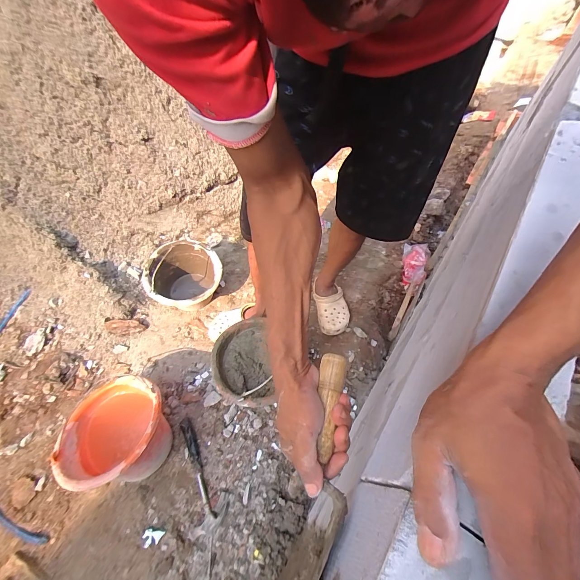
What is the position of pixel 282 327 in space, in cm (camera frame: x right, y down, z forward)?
(-0.8, 4.6, 34.5)

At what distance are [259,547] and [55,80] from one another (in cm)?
143.3

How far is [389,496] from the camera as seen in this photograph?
0.232 metres

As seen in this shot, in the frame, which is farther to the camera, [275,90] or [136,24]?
[275,90]

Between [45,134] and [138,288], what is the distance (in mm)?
589

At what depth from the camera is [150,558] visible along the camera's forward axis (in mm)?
613

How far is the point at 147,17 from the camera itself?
0.617ft

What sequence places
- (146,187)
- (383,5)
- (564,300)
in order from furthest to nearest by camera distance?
(146,187)
(383,5)
(564,300)

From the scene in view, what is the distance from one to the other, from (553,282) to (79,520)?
0.982 metres

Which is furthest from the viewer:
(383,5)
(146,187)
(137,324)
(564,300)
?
(146,187)

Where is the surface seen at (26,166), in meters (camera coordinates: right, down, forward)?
(-0.886, -0.415, 0.963)

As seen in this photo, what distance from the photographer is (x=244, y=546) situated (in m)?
0.622

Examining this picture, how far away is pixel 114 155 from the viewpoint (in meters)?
1.035

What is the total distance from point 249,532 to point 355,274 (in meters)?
0.872

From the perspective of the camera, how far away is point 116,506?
0.681 m

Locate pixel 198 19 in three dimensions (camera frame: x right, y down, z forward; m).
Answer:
(-0.063, -0.186, 0.197)

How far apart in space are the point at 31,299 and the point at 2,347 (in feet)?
0.579

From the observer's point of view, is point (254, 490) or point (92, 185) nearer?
point (254, 490)

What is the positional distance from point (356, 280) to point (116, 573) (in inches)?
41.12

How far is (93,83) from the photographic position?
0.952 meters

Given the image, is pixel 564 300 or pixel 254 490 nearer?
pixel 564 300

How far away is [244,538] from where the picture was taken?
0.632 metres

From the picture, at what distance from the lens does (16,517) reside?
688mm
